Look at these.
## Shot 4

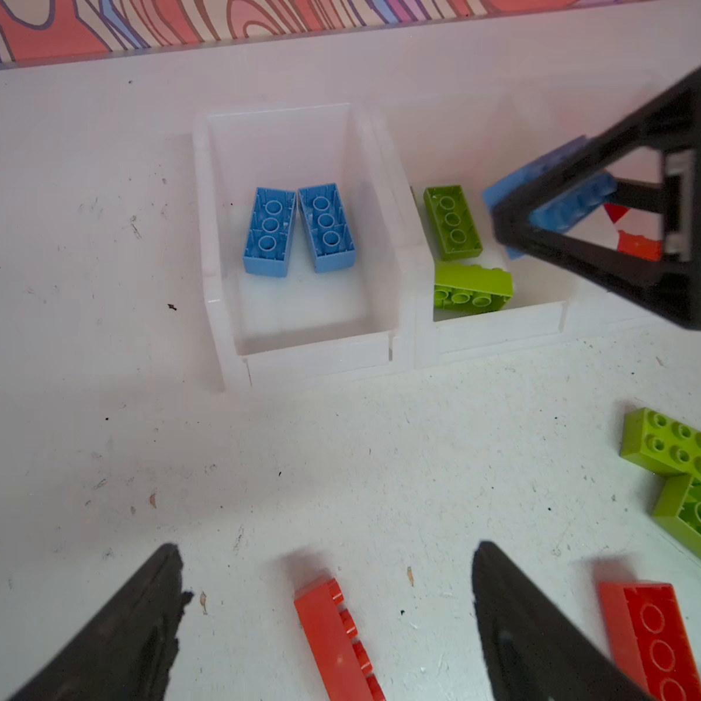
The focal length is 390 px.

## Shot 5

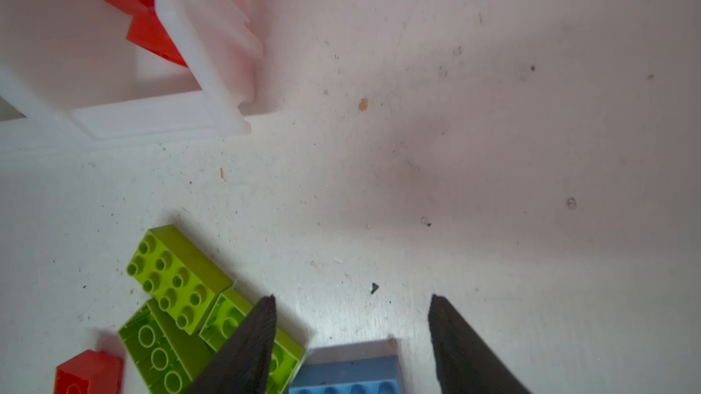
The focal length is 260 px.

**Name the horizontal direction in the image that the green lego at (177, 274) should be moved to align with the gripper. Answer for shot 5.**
Right.

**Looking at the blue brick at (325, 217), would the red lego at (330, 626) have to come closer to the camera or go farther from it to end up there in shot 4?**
Farther.

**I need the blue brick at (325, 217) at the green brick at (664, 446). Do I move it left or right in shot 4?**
Right.

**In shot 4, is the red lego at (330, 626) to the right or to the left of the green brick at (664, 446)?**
Left.

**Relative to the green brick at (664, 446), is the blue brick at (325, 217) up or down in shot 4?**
Up.

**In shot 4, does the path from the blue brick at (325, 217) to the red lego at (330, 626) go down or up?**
Down.

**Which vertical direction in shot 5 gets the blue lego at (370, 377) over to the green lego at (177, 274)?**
Up.

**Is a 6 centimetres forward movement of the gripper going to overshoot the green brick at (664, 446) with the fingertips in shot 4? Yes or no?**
No.

